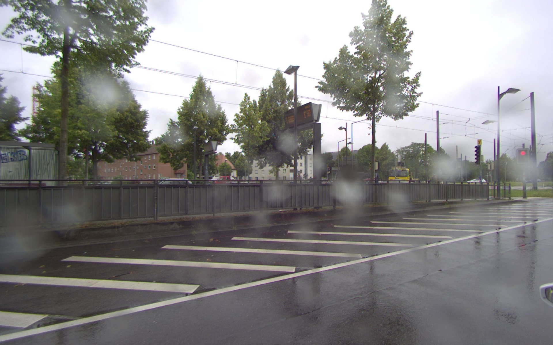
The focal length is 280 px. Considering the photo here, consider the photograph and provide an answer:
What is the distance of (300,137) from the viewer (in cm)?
3762

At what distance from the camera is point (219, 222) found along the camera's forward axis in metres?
7.40

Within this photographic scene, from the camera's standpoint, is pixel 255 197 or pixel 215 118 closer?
pixel 255 197

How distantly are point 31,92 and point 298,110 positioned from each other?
22.9 metres

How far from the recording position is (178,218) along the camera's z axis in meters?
6.96

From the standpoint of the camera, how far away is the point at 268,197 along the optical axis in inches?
328

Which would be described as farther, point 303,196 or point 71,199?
point 303,196

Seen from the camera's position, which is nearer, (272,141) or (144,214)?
(144,214)

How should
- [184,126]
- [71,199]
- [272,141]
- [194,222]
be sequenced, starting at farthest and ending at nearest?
[272,141], [184,126], [194,222], [71,199]

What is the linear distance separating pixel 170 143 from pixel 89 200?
23401mm

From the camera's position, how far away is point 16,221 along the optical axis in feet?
17.9

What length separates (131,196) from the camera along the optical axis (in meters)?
6.43

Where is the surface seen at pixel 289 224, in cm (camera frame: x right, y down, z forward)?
(31, 134, 800)

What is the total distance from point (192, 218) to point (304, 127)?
503 cm

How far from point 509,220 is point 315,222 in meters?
6.40

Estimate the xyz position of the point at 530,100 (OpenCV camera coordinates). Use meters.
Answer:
(22.69, -6.44, 25.55)

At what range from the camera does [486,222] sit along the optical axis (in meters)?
8.74

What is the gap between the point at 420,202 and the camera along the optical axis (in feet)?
40.0

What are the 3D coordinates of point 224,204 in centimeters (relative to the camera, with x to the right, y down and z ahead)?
(-147, 78, 767)

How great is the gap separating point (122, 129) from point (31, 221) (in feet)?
75.4

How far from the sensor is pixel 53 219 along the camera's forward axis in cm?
572

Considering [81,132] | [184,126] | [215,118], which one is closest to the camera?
[81,132]

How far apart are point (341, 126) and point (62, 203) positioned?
24659 millimetres
